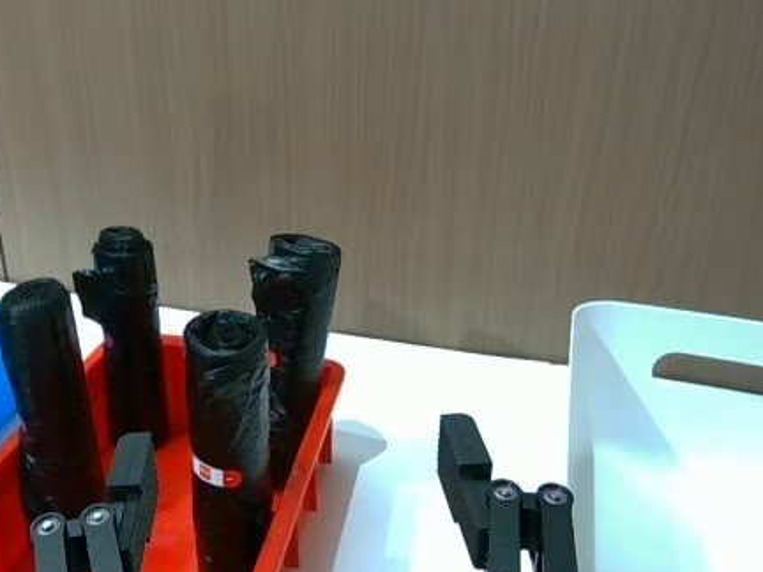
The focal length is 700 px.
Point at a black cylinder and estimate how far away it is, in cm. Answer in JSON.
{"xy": [226, 345], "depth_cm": 33.7}
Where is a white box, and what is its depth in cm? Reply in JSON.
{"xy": [710, 489], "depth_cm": 45.3}
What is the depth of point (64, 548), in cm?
13.0
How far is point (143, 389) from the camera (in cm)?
48.3
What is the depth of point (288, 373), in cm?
44.1
